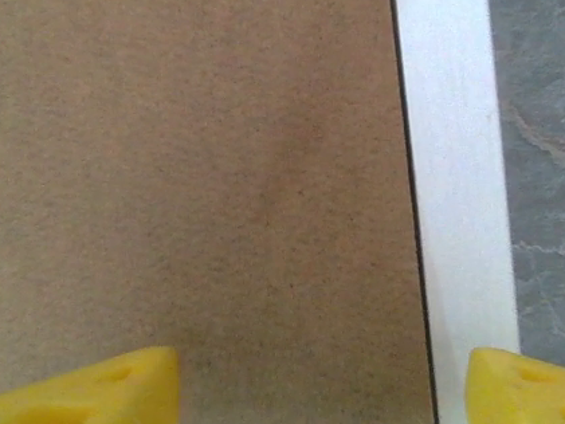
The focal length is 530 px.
[INFO] the surface at [341, 289] distance from lens: 12.9cm
[INFO] the surface at [344, 381] depth value: 13.1cm
[INFO] the surface at [224, 318] distance from lens: 13.0cm
[INFO] the surface at [30, 164] camera depth: 12.9cm
[INFO] depth to the surface at [65, 305]: 13.3cm
[INFO] measured depth of the surface at [334, 275]: 12.8cm
